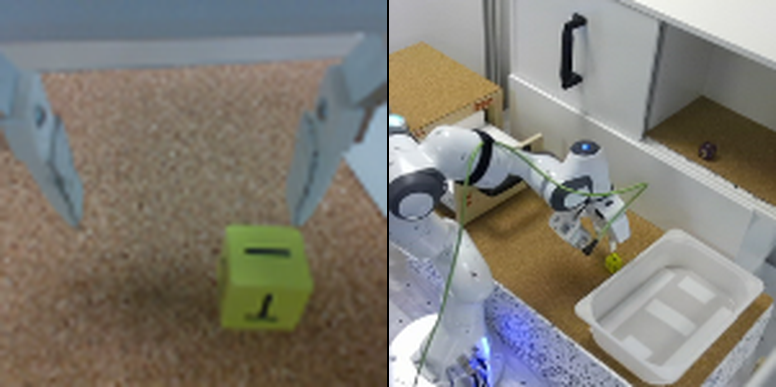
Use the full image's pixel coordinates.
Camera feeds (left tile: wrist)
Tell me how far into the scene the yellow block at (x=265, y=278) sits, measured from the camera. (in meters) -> About 0.202 m from the camera.
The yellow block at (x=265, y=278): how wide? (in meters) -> Something like 0.037 m.
